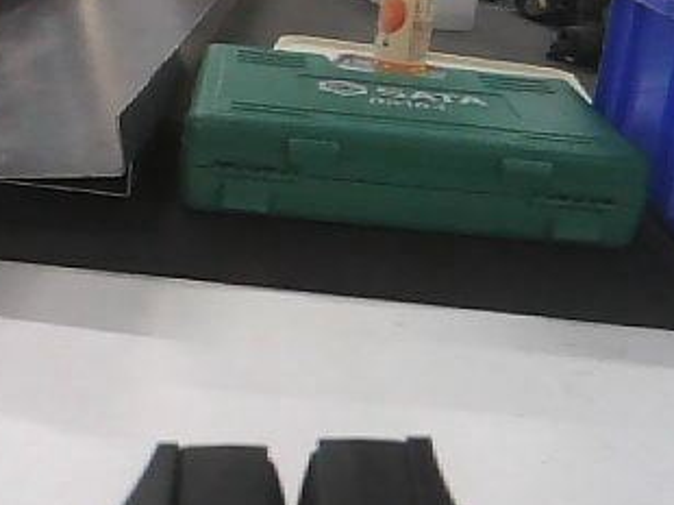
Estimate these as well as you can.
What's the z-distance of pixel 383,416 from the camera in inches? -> 24.1 inches or so.
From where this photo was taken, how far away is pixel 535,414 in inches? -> Somewhere near 25.0 inches.
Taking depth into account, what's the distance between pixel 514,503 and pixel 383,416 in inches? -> That's roughly 3.8 inches.
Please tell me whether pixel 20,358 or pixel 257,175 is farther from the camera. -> Pixel 257,175 is farther.
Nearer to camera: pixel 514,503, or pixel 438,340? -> Pixel 514,503 is nearer the lens.
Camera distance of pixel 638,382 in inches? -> Around 27.3 inches.
